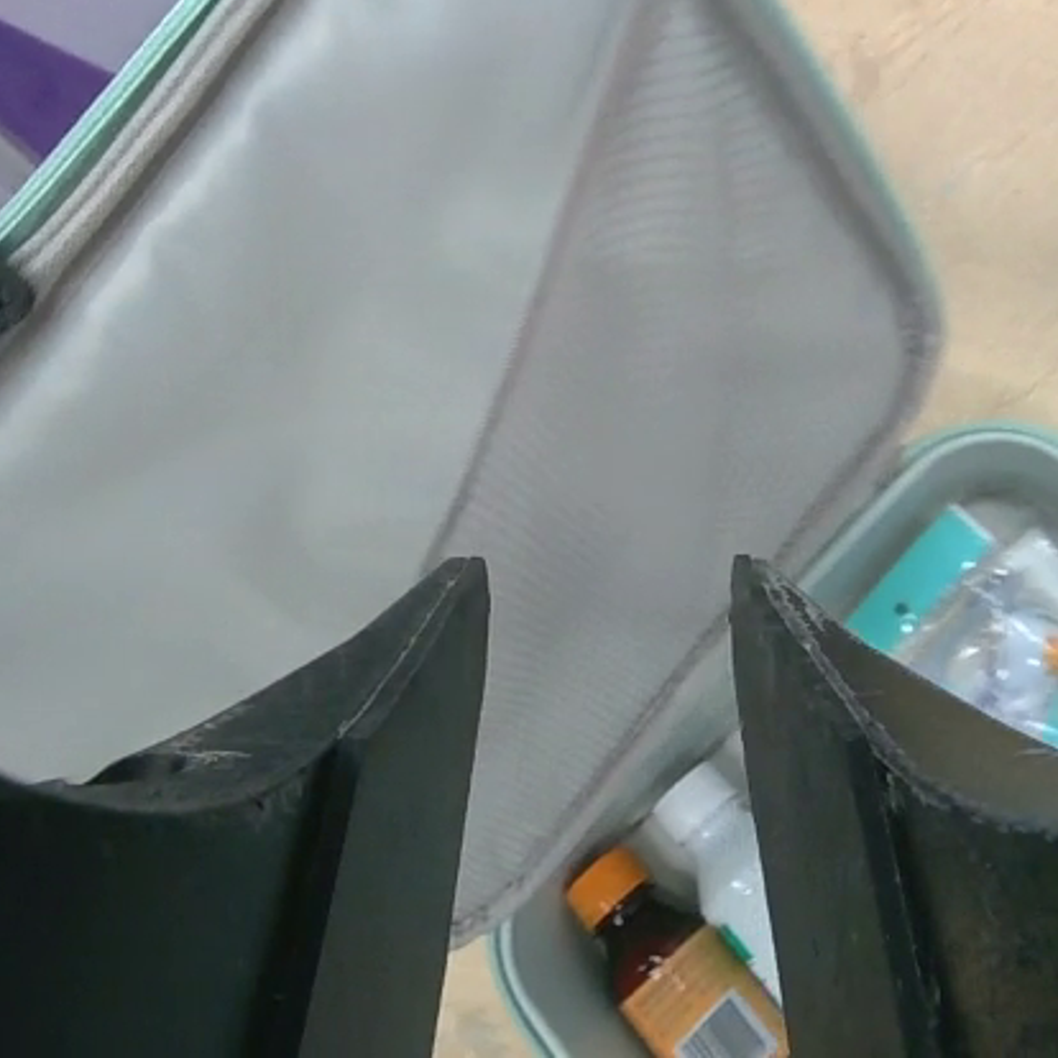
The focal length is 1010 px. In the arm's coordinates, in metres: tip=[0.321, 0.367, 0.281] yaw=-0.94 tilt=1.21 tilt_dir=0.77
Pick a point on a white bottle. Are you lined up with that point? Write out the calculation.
White bottle: pixel (704, 813)
Going straight down, the gripper lands at: (848, 702)
Error right in the image ~ -0.045 m
Error up in the image ~ -0.040 m
Image right, in the arm's axes = (cos(yaw), sin(yaw)) = (cos(-0.94), sin(-0.94)) = (0.590, -0.808)
Image up, in the arm's axes = (-sin(yaw), cos(yaw)) = (0.808, 0.590)
Move = error right * image right + error up * image up = -0.045 * (0.590, -0.808) + (-0.040) * (0.808, 0.590) = (-0.059, 0.013) m
New position = tip + move = (0.321, 0.367) + (-0.059, 0.013) = (0.262, 0.380) m
Distance to move = sqrt((-0.059)**2 + 0.013**2) = 0.060 m
Lined up (within 0.02 m)? 0.060 >= 0.02, so no
